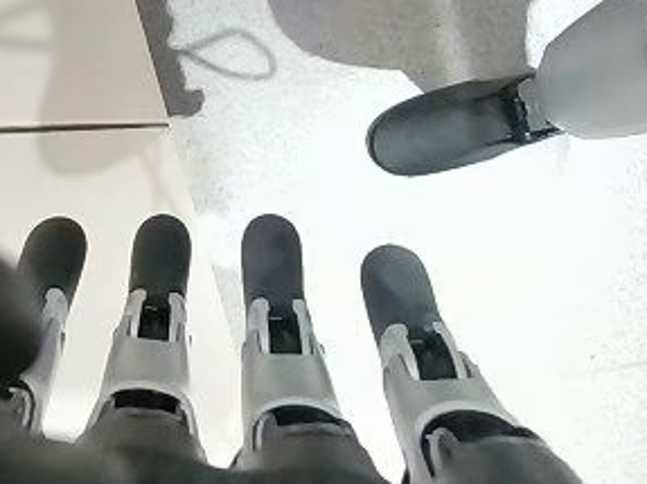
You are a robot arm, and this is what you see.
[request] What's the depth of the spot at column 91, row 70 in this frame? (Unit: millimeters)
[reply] Approx. 354 millimeters
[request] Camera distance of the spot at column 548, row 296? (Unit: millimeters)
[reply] Approx. 615 millimeters
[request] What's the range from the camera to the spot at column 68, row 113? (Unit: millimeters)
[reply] Approx. 306 millimeters
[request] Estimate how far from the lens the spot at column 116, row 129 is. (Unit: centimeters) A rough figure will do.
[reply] Approx. 37 centimeters
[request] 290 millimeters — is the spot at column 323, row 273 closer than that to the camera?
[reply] No
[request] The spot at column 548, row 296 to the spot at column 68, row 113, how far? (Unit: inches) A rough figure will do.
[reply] Approx. 17 inches
